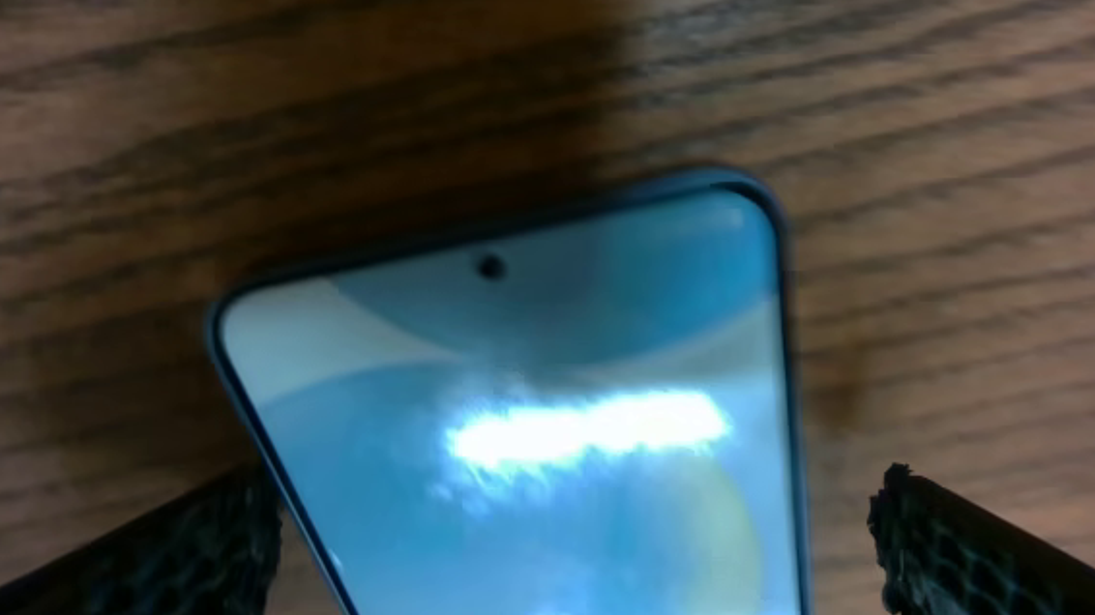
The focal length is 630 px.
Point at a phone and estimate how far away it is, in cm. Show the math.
Pixel: (511, 383)
Opposite edges: (253, 433), (795, 394)
Span in pixels = √((795 − 253)² + (433 − 394)²) = 543 px
Actual span ≈ 7.9 cm
Distance from the camera = focal length × actual span ÷ span in pixels = 630 × 7.9 ÷ 543 = 9.2 cm
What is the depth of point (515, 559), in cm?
9.9
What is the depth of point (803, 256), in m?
0.093
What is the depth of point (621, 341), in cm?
8.6
